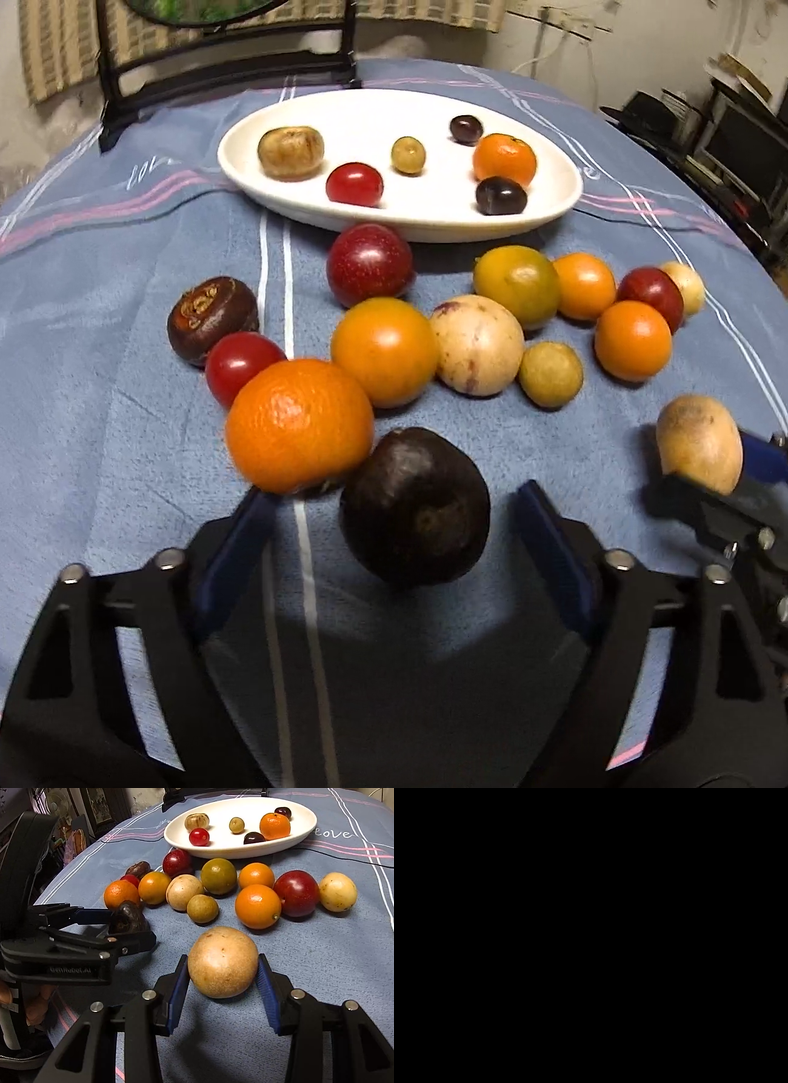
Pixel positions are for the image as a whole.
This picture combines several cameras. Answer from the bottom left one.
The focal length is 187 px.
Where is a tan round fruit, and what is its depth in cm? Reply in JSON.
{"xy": [222, 961], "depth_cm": 9.7}
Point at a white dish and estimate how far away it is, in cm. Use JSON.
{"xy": [299, 835], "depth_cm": 20.1}
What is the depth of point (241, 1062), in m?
0.09
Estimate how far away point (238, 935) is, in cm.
10.9
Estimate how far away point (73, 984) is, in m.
0.07
